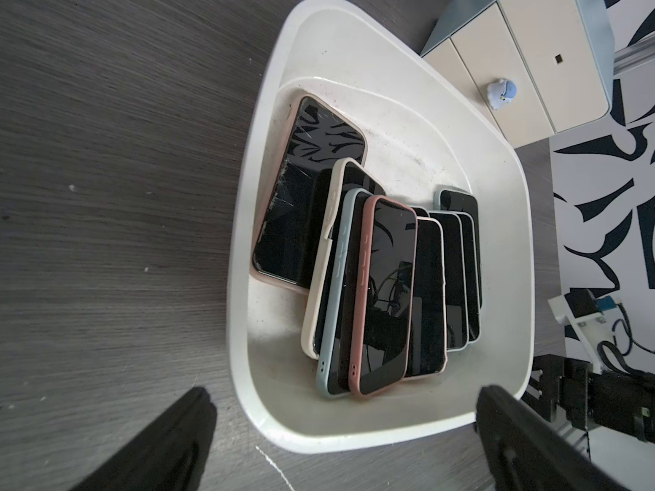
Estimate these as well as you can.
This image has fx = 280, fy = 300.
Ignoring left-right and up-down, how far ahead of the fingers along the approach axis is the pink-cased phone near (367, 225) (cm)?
approx. 13.9 cm

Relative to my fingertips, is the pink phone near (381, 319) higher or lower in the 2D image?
higher

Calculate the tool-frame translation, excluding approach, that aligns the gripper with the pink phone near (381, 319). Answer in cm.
3.4 cm right / 6.5 cm down

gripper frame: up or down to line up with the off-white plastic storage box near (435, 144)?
up

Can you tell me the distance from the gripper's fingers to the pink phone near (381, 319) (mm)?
approx. 137 mm

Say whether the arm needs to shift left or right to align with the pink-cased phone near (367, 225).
right

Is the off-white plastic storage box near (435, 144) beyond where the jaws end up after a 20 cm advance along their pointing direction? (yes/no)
yes

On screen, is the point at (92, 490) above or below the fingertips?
below

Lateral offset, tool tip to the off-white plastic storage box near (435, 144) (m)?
0.119 m right

